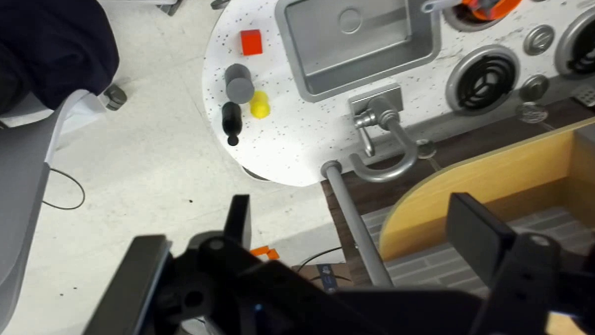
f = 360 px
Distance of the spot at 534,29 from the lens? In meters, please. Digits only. 0.624
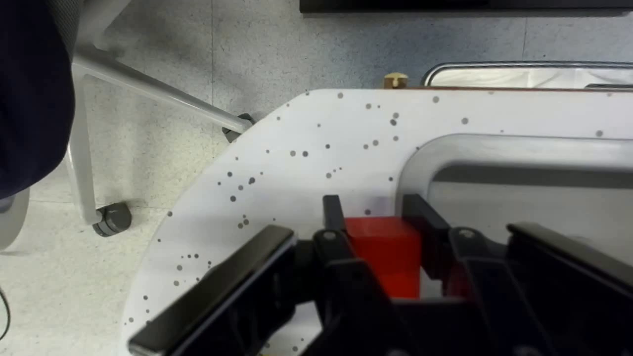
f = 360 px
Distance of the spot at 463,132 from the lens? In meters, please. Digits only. 0.172
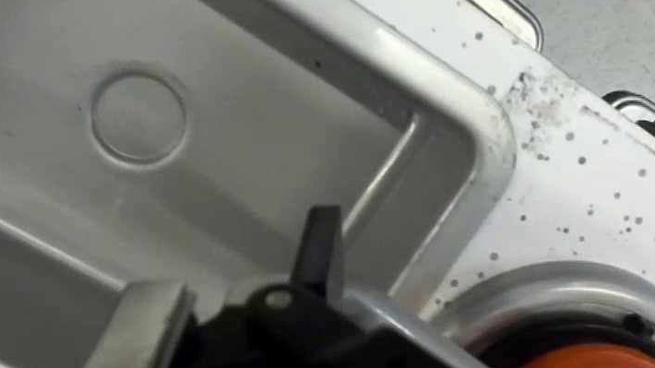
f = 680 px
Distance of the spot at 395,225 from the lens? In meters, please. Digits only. 0.280
